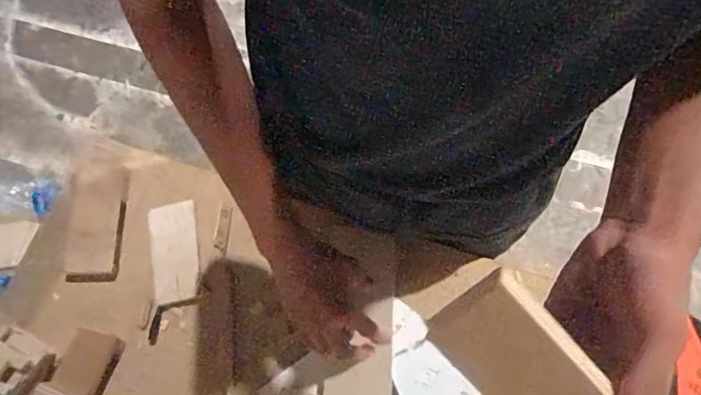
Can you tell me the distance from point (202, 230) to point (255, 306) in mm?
129

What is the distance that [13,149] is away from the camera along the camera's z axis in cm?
171.6

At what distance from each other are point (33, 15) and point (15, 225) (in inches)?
30.48

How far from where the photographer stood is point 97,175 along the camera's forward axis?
2.366ft

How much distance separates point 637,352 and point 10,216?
1.634 m

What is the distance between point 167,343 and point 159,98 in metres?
1.214

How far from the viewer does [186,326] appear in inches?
25.64

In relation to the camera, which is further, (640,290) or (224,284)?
(224,284)

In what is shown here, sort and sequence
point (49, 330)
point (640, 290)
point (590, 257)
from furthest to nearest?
point (49, 330) → point (590, 257) → point (640, 290)

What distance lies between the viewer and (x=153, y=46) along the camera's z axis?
1.454 feet

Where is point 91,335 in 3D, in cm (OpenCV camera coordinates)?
(-32.4, 17.4, 65.2)

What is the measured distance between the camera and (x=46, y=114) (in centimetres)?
173.4

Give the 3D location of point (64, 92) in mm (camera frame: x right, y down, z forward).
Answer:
(-927, -335, 1739)

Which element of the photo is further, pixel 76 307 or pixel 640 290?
pixel 76 307

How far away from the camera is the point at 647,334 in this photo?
0.252m

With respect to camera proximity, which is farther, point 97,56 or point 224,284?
point 97,56

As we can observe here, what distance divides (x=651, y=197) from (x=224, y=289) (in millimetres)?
509

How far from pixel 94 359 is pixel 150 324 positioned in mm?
74

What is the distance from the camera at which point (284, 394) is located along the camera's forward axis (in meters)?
0.610

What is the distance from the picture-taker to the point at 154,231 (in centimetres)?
70.1

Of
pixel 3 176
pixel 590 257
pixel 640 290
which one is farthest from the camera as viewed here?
pixel 3 176

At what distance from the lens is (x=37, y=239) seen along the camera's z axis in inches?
27.94

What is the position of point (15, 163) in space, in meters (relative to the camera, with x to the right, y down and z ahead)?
(-1.077, -0.106, 1.716)
